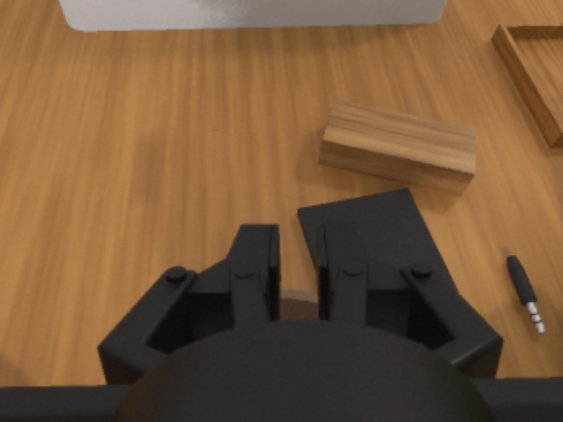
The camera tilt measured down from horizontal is 57°.
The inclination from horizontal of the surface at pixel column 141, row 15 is 90°.
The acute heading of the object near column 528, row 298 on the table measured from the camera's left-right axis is 84°.
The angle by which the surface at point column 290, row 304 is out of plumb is 11°.
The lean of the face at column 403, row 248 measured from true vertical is 90°.
